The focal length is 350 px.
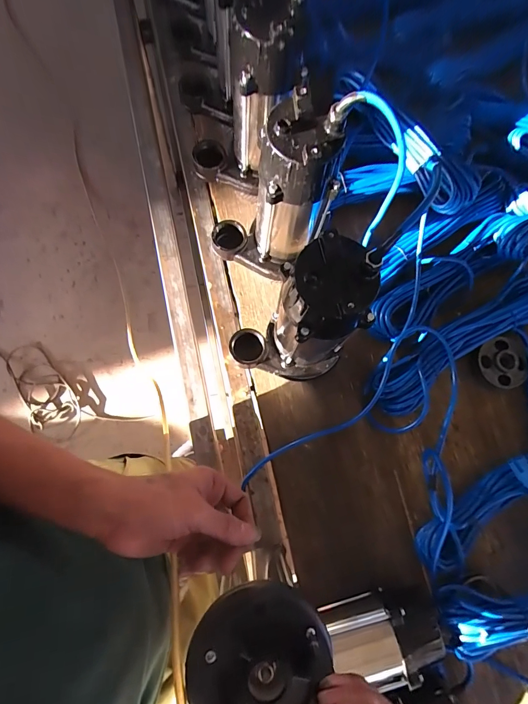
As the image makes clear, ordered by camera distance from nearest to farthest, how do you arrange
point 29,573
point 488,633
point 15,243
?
point 29,573 → point 488,633 → point 15,243

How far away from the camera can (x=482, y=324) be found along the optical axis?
57.8 cm

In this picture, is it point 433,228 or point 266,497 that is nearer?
point 266,497

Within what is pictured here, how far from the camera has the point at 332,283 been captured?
0.341 m

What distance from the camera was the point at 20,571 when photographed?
25.2cm

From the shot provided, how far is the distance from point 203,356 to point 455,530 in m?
1.022

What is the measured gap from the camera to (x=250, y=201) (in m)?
0.664

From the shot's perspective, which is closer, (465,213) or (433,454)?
(433,454)

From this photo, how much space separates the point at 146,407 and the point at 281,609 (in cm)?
116.1

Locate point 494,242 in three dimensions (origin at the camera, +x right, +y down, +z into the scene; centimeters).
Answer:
(41.0, -19.3, 63.7)

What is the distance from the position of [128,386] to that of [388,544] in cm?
109.8

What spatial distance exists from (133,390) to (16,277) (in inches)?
26.17

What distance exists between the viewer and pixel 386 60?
827mm

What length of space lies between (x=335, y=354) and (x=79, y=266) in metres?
1.336

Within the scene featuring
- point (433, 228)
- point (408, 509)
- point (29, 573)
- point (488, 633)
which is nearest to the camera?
point (29, 573)

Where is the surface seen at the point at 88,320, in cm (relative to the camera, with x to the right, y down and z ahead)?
(-69.4, -12.1, 142.1)

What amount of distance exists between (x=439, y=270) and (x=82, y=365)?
4.108 ft

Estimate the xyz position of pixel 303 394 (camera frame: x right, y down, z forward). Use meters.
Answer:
(0.066, 0.072, 0.589)

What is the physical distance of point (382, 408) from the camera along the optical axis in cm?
55.8

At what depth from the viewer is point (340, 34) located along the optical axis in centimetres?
77.1

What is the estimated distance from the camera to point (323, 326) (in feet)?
1.190

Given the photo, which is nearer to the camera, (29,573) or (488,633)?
(29,573)

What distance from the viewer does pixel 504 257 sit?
61.2 cm
